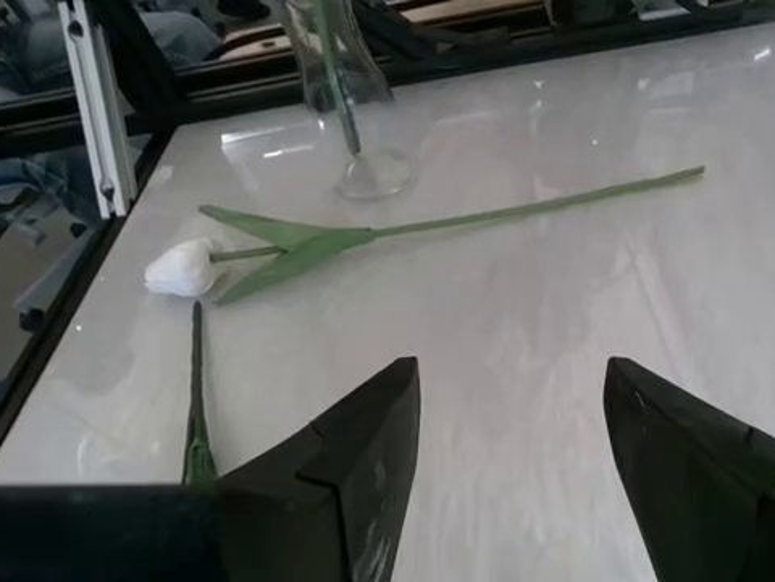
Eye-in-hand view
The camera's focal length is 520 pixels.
Query: Along the gripper's pointing direction, would the white tulip @ (181, 269) lie beyond a 14 inches advance? Reply YES or NO.
Result: NO
Query: L/R offset to the white tulip @ (181, 269) from the tips (inches)? Roughly is fine.
Result: left 7 inches
